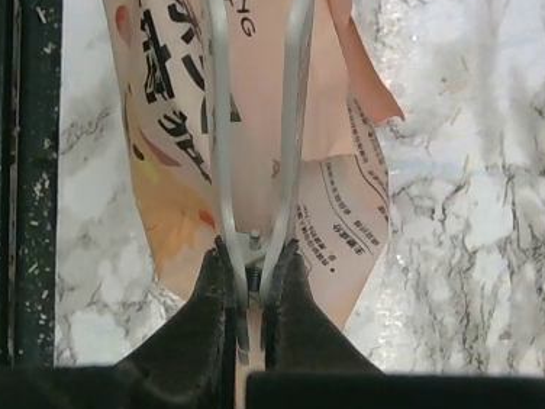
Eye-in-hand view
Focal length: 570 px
What depth would a depth sensor at the camera report for point (x=78, y=263), in inches? Use a full sentence. -> Seen from the camera, point (x=78, y=263) lies at a depth of 13.9 inches.
What depth would a depth sensor at the camera report for point (x=519, y=295), in inches? Use a full sentence. -> Seen from the camera, point (x=519, y=295) lies at a depth of 13.0 inches.
What depth would a depth sensor at the camera report for point (x=525, y=248), in inches? Use a full sentence. -> Seen from the camera, point (x=525, y=248) lies at a depth of 13.0 inches.
What depth would a depth sensor at the camera report for point (x=181, y=77), in inches? Use a full sentence. -> Seen from the camera, point (x=181, y=77) lies at a depth of 7.1 inches.
What depth would a depth sensor at the camera report for point (x=38, y=63), in inches? Use a full sentence. -> Seen from the camera, point (x=38, y=63) lies at a depth of 14.2 inches.
